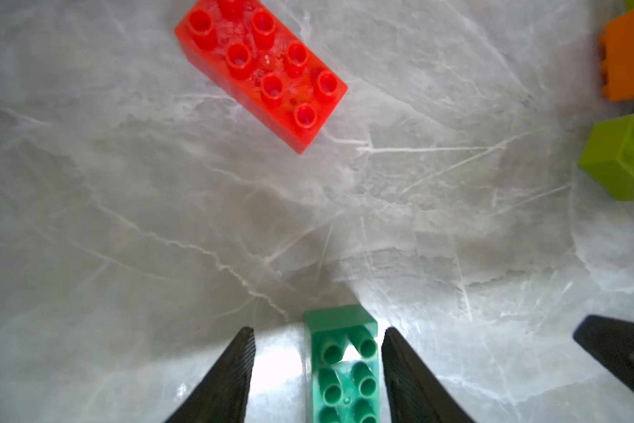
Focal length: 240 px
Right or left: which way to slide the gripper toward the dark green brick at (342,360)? right
